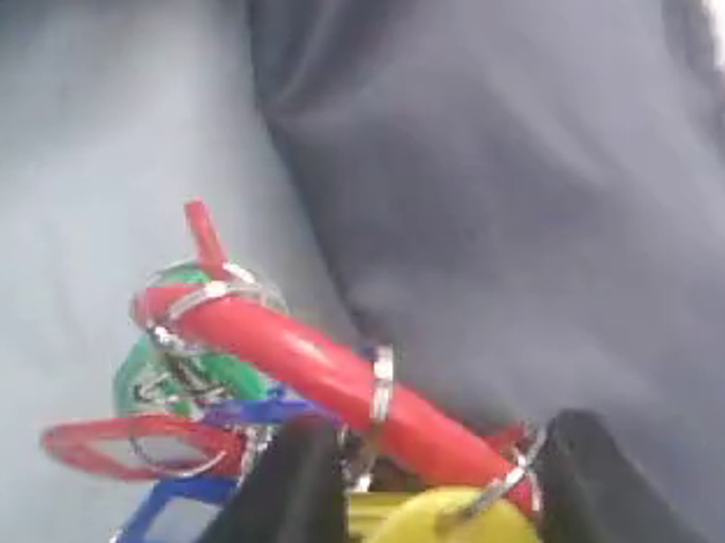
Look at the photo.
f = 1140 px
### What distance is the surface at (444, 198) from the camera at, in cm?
29.6

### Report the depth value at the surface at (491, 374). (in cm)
28.5

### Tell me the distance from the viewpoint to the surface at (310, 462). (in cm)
10.7

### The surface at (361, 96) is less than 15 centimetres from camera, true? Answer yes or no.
no

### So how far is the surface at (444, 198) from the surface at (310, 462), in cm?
19.4

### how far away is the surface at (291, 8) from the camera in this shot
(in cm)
30.3

